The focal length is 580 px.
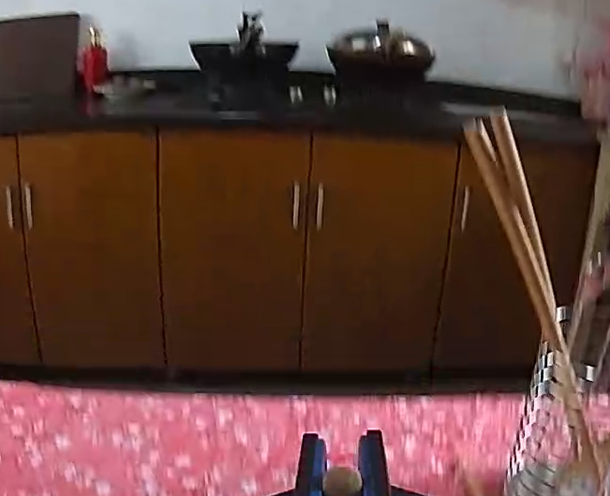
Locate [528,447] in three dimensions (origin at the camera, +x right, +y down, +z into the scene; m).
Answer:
(0.141, 0.125, 0.331)

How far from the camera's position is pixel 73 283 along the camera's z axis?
1.476m

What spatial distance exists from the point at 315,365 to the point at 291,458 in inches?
48.51

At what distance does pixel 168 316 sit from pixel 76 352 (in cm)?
30.4

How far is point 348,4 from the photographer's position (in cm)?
182.8

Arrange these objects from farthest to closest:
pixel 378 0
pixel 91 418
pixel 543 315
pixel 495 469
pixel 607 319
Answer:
pixel 378 0, pixel 91 418, pixel 495 469, pixel 607 319, pixel 543 315

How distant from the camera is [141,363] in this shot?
1570 mm

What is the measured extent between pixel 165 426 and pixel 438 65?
177.3 centimetres

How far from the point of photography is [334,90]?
5.459 feet

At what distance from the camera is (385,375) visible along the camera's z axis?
1636 millimetres

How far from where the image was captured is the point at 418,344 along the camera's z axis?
1609 millimetres

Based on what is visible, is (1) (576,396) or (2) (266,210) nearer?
(1) (576,396)

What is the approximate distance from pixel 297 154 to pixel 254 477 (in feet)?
3.646

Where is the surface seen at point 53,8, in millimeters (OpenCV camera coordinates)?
(-875, -843, 1761)

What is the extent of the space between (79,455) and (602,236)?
4.726ft

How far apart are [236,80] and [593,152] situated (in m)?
1.010

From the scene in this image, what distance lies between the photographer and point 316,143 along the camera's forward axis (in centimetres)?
140.6

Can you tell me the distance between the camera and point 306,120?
138.5 cm

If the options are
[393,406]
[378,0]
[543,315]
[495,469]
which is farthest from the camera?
[378,0]

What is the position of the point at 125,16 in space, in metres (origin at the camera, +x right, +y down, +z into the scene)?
(-0.612, -0.790, 1.790)

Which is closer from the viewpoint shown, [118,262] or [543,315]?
[543,315]

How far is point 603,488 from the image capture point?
11.83 inches
